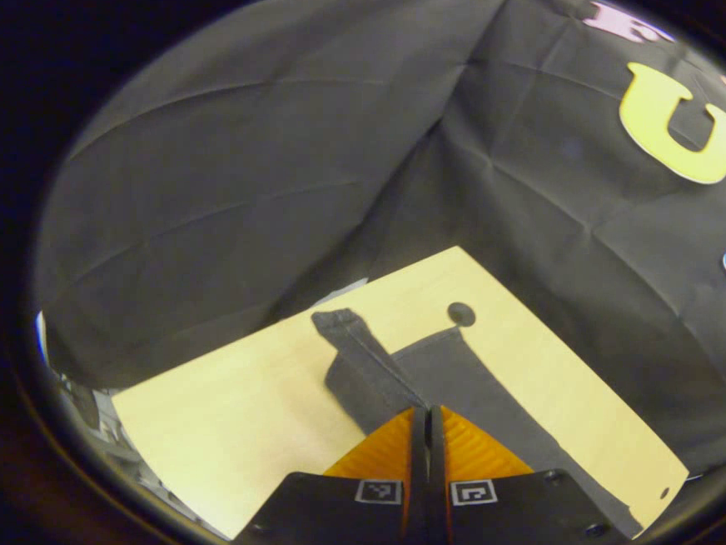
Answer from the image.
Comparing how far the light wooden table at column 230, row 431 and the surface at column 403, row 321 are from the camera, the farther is the surface at column 403, row 321.
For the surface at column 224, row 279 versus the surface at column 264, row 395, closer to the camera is the surface at column 264, row 395.
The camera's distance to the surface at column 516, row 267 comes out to 26.8 inches.
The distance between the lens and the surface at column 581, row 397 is 14.2 inches.
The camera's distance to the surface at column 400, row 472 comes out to 2.6 inches.
